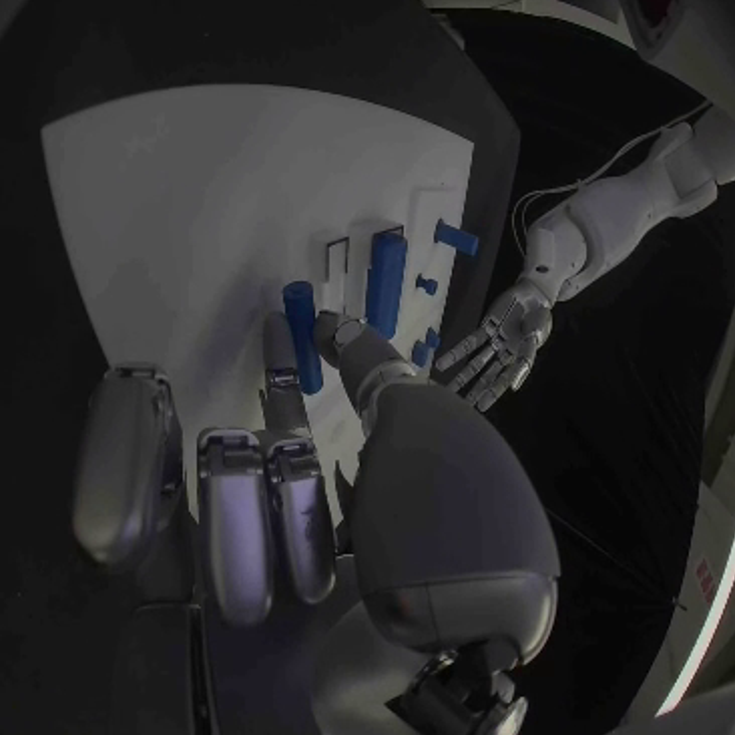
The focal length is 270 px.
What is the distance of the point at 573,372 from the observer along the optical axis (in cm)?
70.3

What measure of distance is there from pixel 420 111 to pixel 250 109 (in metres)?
0.158

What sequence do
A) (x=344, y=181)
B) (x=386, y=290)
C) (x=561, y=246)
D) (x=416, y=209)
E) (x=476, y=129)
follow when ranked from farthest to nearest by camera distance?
(x=561, y=246) > (x=476, y=129) > (x=416, y=209) > (x=386, y=290) > (x=344, y=181)

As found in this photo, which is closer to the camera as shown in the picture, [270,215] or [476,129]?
[270,215]

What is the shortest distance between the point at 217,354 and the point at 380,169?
14.5 cm

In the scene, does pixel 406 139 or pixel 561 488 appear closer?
pixel 406 139

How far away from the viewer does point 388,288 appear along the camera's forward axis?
7.11 inches

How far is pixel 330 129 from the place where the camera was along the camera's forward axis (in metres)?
0.128

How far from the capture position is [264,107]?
0.095m

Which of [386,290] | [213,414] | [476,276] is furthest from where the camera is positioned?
[476,276]

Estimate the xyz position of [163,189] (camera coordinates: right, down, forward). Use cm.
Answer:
(-7.3, -5.5, 7.5)

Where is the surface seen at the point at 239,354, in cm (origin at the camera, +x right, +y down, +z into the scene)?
(-6.6, -0.6, 13.2)

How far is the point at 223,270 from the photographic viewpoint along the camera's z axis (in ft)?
0.356

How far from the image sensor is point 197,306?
10.3cm

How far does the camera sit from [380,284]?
17.7cm

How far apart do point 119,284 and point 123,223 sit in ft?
0.059

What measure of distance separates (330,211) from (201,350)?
0.315 ft

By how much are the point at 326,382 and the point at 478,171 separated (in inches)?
13.62

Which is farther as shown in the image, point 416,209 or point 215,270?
point 416,209

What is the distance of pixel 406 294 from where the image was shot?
0.864ft

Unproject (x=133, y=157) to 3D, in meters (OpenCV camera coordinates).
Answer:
(-0.077, -0.061, 0.061)

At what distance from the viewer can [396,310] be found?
7.77 inches

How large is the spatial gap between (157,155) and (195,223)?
0.027m
